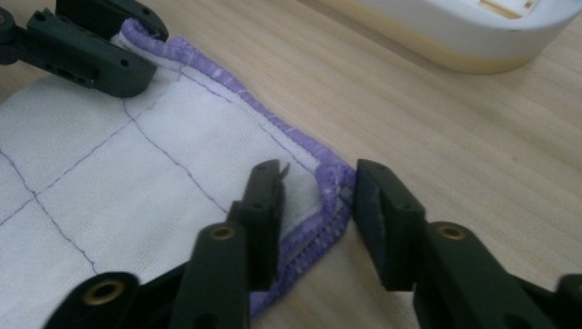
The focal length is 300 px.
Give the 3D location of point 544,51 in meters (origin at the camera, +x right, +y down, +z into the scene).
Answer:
(0.111, -0.050, 0.130)

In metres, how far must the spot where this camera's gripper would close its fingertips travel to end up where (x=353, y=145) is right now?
0.024

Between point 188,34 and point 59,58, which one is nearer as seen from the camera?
point 59,58

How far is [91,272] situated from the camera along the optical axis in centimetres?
9.2

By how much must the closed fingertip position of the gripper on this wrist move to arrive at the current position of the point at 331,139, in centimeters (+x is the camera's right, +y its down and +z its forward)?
(0.8, -1.7, 1.2)

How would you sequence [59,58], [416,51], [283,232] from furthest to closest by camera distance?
[416,51] > [59,58] > [283,232]

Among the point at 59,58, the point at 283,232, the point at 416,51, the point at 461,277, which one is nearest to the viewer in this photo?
the point at 461,277

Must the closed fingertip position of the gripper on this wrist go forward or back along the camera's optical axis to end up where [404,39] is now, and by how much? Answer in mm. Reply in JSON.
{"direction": "forward", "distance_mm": 19}

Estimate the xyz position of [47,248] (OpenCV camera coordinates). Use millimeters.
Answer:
(-79, 27, 96)

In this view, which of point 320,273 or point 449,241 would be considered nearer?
point 449,241

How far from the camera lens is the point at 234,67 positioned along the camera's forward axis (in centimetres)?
14.1

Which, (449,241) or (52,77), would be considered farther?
(52,77)

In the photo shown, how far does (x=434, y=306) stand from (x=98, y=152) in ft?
0.393

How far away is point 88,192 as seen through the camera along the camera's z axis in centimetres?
10.3

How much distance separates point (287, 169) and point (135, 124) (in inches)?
2.58

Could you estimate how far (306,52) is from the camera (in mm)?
140

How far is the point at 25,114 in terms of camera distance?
122 mm

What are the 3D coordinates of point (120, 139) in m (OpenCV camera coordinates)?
(-0.065, -0.010, 0.114)

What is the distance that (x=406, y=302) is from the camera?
3.94 inches

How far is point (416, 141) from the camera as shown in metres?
0.120

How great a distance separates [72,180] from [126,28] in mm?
59

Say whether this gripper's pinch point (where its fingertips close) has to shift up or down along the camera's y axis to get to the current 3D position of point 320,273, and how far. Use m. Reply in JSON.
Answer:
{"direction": "down", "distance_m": 0.032}

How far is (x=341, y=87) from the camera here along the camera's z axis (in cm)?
13.2

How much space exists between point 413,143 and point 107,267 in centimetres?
11.7

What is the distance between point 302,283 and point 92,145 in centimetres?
9.5

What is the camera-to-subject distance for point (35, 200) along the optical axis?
104 millimetres

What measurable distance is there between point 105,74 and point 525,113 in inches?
6.29
